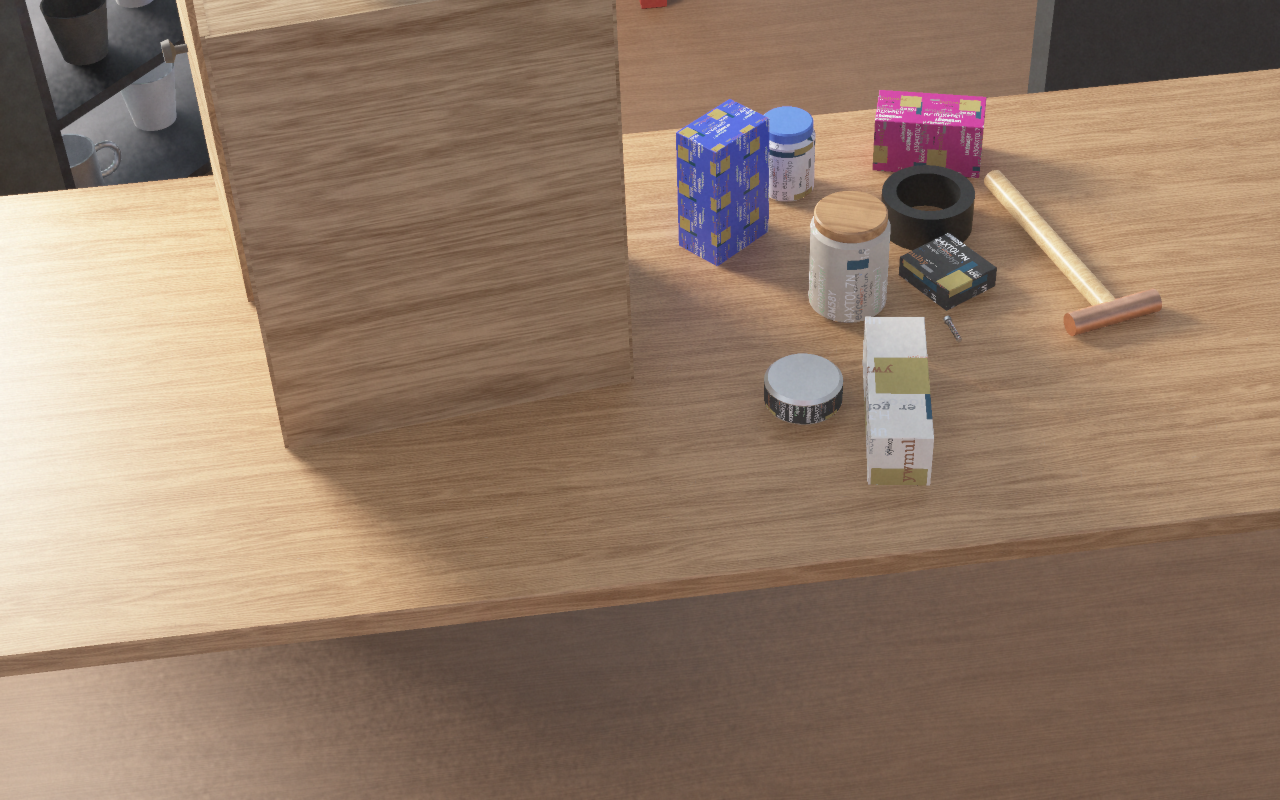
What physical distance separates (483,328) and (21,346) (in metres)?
0.573

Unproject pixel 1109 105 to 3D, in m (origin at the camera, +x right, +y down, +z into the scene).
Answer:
(0.604, -0.379, 2.604)

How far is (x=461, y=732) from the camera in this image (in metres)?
2.943

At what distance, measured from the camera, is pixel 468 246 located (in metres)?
2.058

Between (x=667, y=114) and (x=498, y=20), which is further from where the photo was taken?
(x=667, y=114)

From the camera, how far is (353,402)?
7.059ft

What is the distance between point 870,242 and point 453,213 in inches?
18.97

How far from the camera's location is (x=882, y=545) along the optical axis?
203.5 centimetres

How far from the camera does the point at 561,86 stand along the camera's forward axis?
1.963 meters

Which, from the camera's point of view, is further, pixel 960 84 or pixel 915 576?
pixel 960 84

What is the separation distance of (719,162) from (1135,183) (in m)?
0.550

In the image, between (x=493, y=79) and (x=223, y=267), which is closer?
(x=493, y=79)

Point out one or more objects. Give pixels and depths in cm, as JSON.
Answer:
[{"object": "jar", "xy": [791, 153], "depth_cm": 241.9}, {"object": "can", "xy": [803, 389], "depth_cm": 216.2}]

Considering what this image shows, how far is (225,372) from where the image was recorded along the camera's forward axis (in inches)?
89.37

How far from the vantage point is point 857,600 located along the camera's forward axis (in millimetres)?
3109

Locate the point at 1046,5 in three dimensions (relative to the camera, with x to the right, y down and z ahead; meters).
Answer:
(0.684, -0.664, 3.410)

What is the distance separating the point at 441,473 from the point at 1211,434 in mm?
814

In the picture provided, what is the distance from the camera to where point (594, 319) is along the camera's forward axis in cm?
216.4
